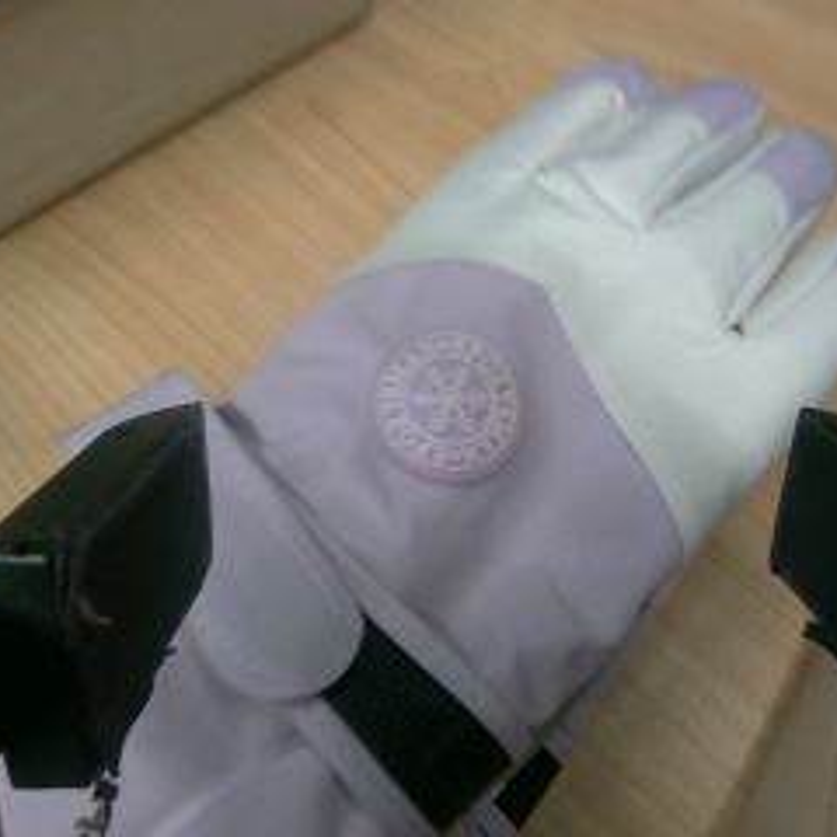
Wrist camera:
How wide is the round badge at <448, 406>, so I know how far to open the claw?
Roughly 27 mm.
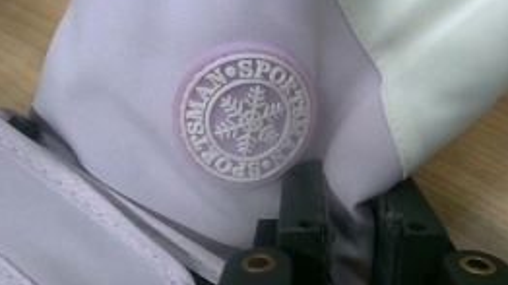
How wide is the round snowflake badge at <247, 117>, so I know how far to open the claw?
Roughly 27 mm.
